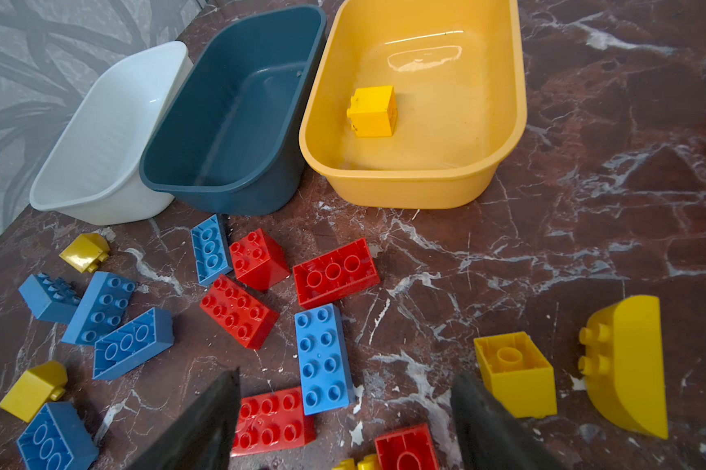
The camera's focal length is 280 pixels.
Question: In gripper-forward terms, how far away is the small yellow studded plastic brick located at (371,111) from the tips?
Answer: approximately 216 millimeters

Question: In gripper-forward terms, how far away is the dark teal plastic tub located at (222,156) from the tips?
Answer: approximately 285 millimeters

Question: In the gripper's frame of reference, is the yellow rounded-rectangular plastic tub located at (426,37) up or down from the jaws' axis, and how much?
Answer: 128 millimeters up

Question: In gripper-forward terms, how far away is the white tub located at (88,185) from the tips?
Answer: approximately 298 millimeters

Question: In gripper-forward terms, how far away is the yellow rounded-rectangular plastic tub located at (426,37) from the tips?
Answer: approximately 322 millimeters

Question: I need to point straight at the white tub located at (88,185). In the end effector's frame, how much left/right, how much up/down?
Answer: 335 millimeters left; 32 millimeters down

